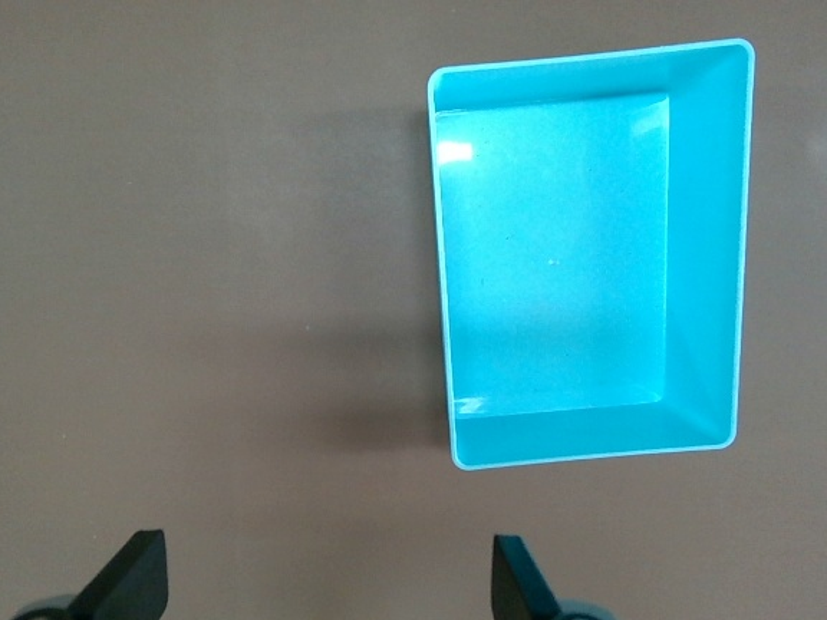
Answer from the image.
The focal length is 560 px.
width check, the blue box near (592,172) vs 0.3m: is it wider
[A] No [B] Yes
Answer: A
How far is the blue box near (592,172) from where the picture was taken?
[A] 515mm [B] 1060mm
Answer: A
